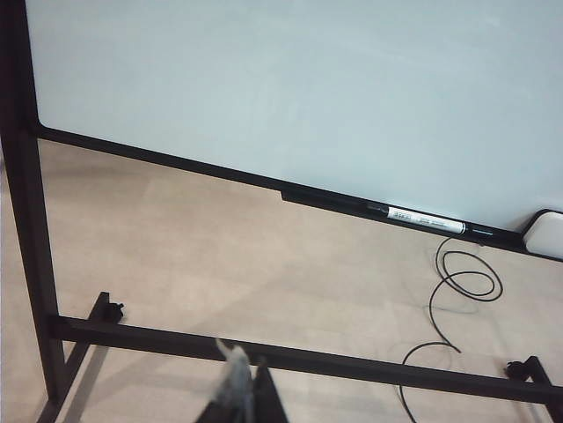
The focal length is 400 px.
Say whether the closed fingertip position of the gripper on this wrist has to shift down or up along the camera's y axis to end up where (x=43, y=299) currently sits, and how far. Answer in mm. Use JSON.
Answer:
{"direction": "down", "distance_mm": 97}

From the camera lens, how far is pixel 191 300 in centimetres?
117.1

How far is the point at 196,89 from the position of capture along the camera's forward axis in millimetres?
439

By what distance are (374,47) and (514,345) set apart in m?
1.301

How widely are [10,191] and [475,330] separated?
136.8 centimetres

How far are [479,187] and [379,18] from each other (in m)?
0.250

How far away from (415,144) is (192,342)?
511 millimetres

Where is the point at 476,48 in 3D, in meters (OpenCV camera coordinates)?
(0.191, -0.168, 0.411)

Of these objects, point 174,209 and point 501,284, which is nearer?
point 174,209

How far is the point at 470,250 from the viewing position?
1.730m

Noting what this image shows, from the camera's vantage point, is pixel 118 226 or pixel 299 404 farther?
pixel 118 226

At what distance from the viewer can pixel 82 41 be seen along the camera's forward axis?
409mm

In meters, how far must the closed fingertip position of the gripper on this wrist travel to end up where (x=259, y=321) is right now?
1.117

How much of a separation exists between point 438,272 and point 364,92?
4.165 feet

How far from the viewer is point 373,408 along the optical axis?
1046 mm

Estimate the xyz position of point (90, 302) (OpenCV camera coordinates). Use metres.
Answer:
(-0.538, 0.243, 1.085)

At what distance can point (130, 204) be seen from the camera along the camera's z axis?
1.430 meters

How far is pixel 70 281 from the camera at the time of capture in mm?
1123

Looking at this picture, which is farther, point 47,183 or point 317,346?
point 47,183

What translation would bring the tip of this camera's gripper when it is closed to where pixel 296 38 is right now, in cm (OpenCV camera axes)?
(1.7, -21.5, 31.2)

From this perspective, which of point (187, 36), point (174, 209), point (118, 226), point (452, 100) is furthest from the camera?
point (174, 209)

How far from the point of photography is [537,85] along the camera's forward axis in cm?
43.3

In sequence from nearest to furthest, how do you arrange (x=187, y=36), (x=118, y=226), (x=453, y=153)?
(x=187, y=36), (x=453, y=153), (x=118, y=226)

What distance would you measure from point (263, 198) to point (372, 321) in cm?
66.7

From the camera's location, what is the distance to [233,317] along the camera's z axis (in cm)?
116.0

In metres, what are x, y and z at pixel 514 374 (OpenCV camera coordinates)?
(0.684, 0.490, 1.218)

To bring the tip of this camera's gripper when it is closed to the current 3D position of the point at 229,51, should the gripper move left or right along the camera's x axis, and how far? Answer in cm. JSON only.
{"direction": "left", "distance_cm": 5.3}
